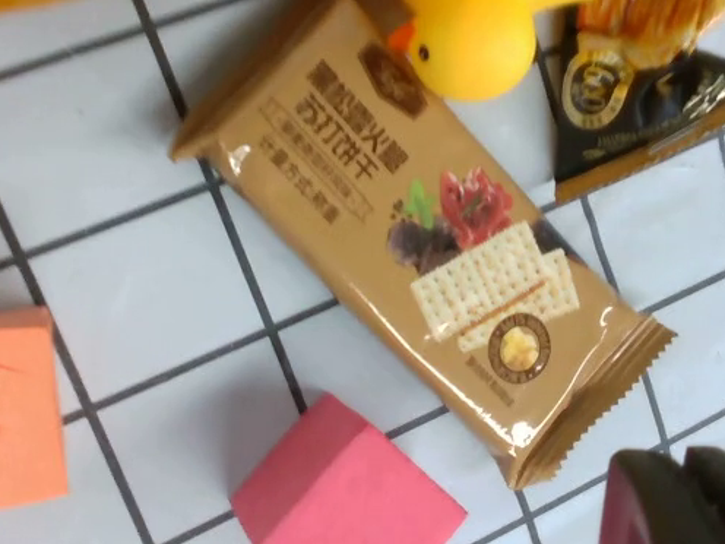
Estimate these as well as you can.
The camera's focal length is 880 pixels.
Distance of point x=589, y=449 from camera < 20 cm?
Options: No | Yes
No
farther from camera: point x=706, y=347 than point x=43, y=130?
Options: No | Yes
Yes
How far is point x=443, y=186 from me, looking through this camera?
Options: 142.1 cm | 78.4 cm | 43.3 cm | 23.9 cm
23.9 cm
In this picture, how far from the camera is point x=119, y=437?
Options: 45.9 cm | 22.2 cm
22.2 cm
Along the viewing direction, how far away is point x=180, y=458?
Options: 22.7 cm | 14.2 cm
22.7 cm
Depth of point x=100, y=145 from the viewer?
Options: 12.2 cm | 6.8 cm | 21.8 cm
21.8 cm
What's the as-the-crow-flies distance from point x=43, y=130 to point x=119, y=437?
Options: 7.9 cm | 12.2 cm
7.9 cm
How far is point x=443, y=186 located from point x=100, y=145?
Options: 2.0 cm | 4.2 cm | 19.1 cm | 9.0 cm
9.0 cm
